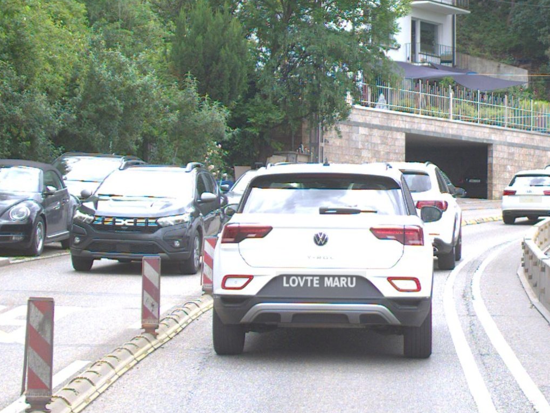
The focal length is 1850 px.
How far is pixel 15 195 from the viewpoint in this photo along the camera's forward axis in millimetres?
29065

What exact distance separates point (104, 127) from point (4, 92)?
36.2 feet

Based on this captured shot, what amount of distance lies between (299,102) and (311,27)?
2951mm

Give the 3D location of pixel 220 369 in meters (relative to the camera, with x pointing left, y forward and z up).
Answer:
(0.41, 14.01, -1.22)

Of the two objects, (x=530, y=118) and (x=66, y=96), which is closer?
(x=66, y=96)

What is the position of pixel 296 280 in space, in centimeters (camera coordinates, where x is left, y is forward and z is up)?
(-16, 1378, -55)

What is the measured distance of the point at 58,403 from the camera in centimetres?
1063

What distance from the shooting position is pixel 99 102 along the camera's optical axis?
1666 inches

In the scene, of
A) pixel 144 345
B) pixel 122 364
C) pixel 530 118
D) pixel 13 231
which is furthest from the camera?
pixel 530 118

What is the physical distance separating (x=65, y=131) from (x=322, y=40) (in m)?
18.7

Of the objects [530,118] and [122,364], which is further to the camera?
[530,118]

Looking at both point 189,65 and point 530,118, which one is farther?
point 530,118

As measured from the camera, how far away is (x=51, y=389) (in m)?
12.4

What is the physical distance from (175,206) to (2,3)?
976 cm

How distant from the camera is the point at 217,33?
50.2 metres

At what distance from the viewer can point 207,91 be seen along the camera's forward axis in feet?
157

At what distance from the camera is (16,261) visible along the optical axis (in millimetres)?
26249

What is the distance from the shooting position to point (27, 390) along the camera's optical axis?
41.1ft

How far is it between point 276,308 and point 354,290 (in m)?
0.61

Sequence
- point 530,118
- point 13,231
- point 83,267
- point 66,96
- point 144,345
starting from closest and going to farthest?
point 144,345 → point 83,267 → point 13,231 → point 66,96 → point 530,118

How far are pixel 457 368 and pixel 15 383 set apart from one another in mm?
3527

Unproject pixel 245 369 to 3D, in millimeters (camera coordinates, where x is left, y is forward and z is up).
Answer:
(225, 14054, -1223)

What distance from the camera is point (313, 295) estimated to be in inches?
542
